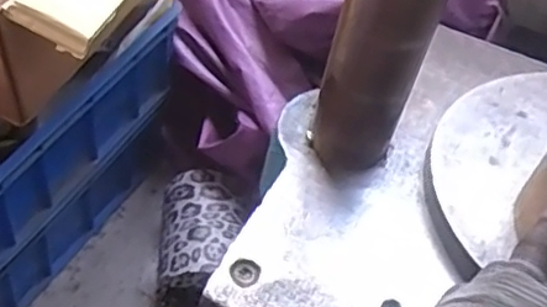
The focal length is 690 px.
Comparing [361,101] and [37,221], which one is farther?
[37,221]

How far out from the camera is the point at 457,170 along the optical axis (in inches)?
22.36

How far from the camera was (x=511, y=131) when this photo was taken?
605mm

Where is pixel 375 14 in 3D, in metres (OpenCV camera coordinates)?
(0.067, -0.094, 0.475)

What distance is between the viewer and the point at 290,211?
21.59 inches

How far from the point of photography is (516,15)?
1108mm

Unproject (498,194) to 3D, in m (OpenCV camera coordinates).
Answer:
(0.167, 0.029, 0.564)

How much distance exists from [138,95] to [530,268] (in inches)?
24.55

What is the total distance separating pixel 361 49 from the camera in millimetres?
500

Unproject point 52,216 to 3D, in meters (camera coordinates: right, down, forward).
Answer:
(-0.282, 0.082, 0.863)

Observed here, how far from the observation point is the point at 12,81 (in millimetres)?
704

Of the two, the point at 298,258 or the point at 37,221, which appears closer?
the point at 298,258

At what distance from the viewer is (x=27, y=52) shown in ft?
2.194

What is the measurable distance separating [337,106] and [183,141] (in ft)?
1.914

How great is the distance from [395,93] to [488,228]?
11.8 cm

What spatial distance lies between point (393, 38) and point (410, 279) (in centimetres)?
17.4

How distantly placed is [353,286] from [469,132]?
16.9 centimetres

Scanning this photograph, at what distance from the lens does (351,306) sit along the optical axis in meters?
0.504

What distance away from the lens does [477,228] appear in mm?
538

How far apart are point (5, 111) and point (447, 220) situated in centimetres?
49.1
